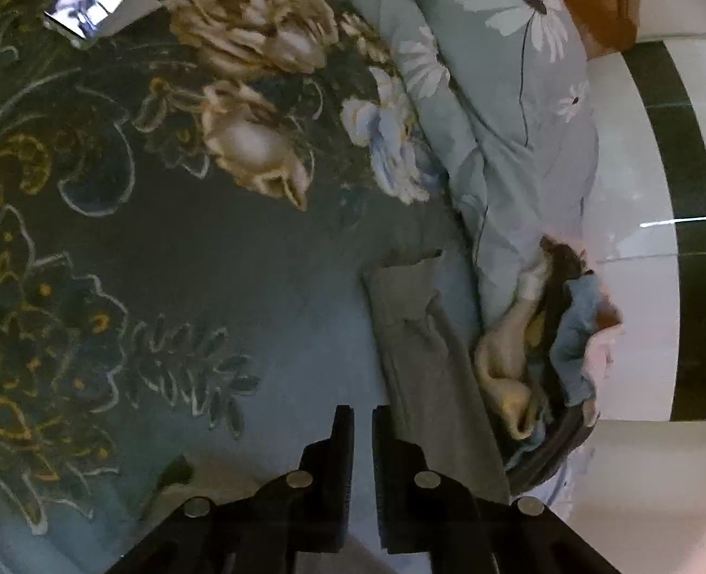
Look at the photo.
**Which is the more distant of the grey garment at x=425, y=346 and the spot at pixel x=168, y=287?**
The grey garment at x=425, y=346

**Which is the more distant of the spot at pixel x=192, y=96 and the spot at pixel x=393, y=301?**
The spot at pixel x=393, y=301

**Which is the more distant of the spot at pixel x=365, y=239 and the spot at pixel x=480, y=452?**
The spot at pixel x=480, y=452

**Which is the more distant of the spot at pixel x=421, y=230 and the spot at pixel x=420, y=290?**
The spot at pixel x=421, y=230

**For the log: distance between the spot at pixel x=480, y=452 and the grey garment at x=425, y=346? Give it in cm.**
21.5 cm

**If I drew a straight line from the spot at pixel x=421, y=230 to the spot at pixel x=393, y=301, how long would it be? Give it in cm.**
12.4 cm

